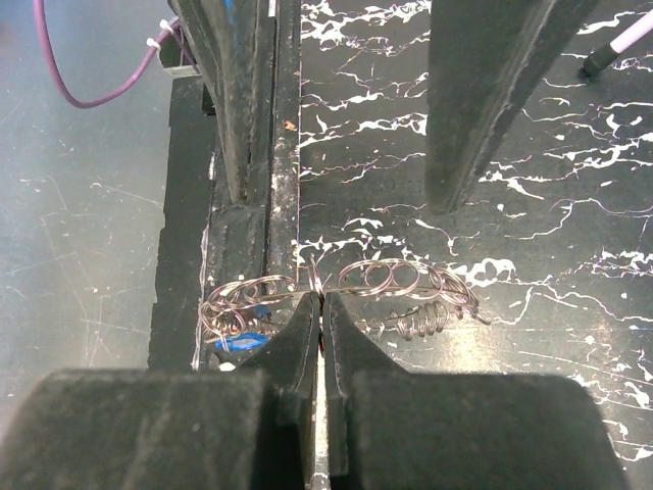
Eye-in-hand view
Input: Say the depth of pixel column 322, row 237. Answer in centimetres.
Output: 40.0
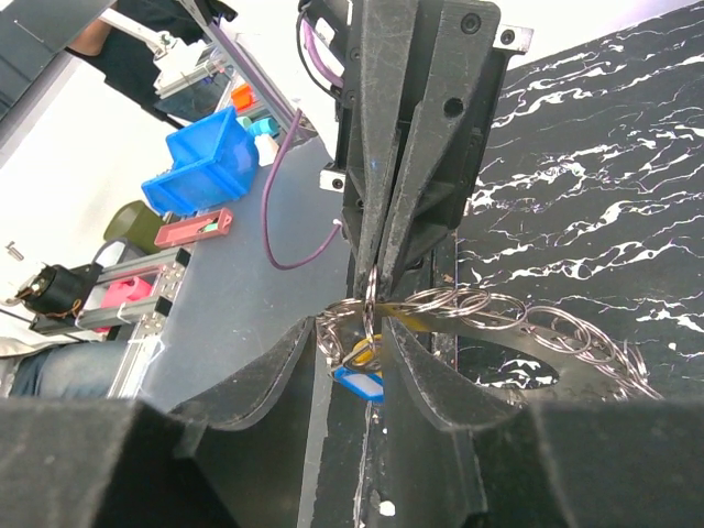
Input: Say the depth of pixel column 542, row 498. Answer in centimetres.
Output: 3.3
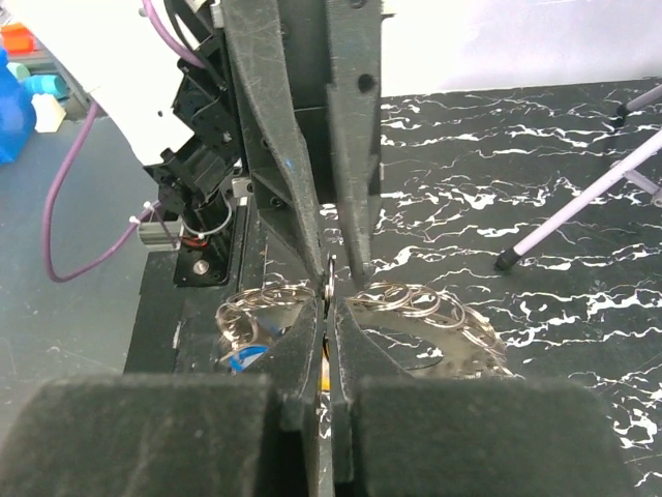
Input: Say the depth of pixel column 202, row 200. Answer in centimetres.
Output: 45.3
